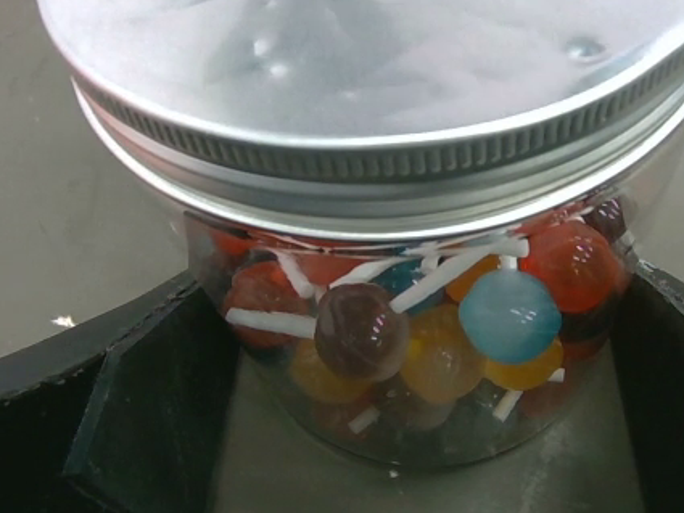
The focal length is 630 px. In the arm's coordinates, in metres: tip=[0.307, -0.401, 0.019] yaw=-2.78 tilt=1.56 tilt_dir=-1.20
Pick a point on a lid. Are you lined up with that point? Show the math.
Lid: pixel (317, 8)
Where the gripper would land, going straight down: (424, 266)
Offset right in the picture ≈ -0.003 m
Offset up in the picture ≈ -0.028 m, after correcting for the viewing angle (in raw pixels, the point is above the landing spot)
Picture right, in the arm's axes = (cos(yaw), sin(yaw)) = (cos(-2.78), sin(-2.78)) = (-0.935, -0.354)
Picture up, in the arm's axes = (-sin(yaw), cos(yaw)) = (0.354, -0.935)
Move = offset right · picture right + offset up · picture up = -0.003 · (-0.935, -0.354) + (-0.028) · (0.354, -0.935) = (-0.007, 0.027) m
Target = tip + move = (0.307, -0.401) + (-0.007, 0.027) = (0.300, -0.374) m
Distance to move = √((-0.007)² + 0.027²) = 0.028 m
Lined up (within 0.02 m)? 0.028 ≥ 0.02, so no
